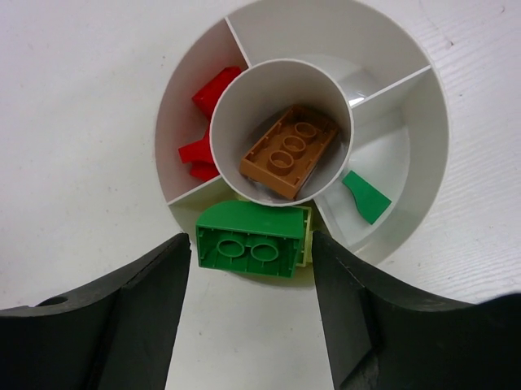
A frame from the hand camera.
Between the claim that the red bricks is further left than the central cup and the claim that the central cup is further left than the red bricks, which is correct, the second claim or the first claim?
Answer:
The first claim.
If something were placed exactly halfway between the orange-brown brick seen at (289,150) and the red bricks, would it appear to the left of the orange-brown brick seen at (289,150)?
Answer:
Yes.
